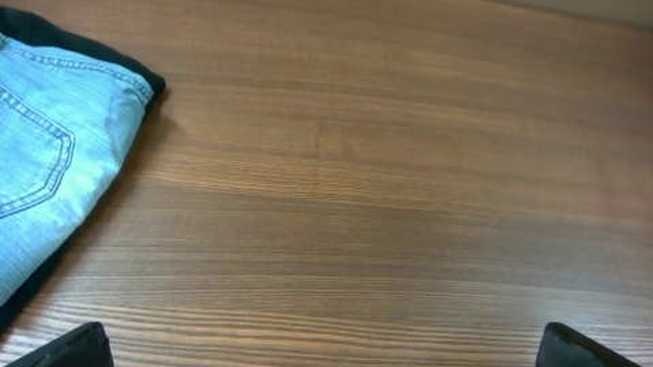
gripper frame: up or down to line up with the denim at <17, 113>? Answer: down
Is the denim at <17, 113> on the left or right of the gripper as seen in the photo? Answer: left
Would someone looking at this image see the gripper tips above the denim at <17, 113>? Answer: no
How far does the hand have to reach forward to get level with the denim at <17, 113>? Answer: 12.4 in
